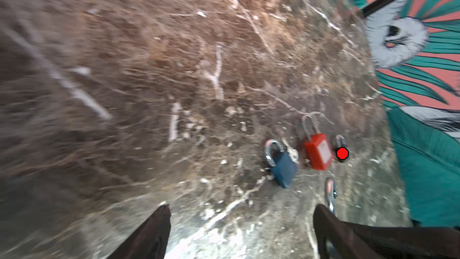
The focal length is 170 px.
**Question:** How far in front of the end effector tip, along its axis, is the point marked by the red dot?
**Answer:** 20.9 cm.

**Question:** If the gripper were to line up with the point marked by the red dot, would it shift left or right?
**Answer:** Right.

